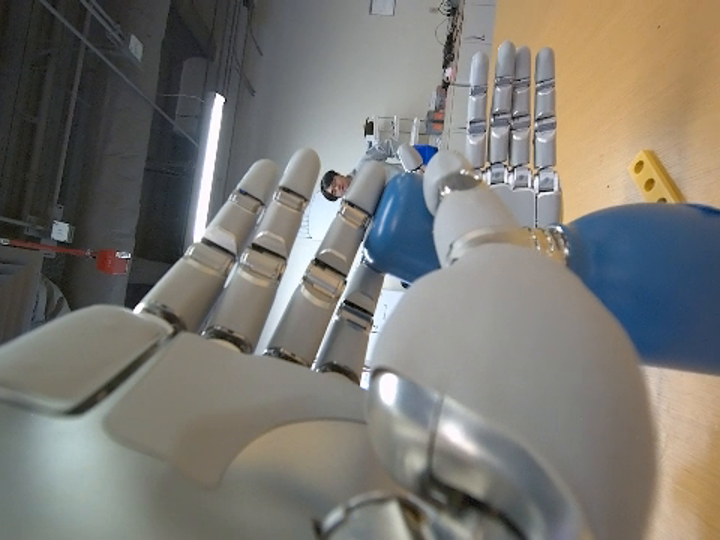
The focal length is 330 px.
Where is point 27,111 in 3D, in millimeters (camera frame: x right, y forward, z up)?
(-2401, 2245, 1055)

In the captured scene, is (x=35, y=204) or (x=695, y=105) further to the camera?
(x=35, y=204)

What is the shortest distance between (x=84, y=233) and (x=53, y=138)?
639mm

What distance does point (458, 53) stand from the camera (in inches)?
152.69

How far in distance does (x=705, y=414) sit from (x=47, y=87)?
3414 millimetres

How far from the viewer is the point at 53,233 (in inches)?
83.71

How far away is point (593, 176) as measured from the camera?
51.0 cm

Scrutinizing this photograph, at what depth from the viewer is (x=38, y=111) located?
2250 millimetres

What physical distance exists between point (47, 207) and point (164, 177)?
4.931ft

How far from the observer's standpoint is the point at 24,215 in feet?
7.198

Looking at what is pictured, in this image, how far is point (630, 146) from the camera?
17.60 inches

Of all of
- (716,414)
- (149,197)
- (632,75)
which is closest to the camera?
(716,414)

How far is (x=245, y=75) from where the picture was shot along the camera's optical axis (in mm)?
3980

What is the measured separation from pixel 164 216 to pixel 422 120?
3.172m

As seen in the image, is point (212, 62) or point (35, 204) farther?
point (212, 62)

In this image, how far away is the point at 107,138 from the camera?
2455 millimetres

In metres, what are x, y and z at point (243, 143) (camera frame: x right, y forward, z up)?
(-1.452, 4.049, 1.448)

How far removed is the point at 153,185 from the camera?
3.551 meters

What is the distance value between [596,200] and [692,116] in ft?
0.462

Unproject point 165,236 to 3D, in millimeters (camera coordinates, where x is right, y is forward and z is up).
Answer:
(-2261, 3699, 359)

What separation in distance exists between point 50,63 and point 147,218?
1.584 metres

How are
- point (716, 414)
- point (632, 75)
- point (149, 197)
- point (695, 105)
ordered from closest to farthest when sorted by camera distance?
point (716, 414), point (695, 105), point (632, 75), point (149, 197)

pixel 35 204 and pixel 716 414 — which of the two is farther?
pixel 35 204
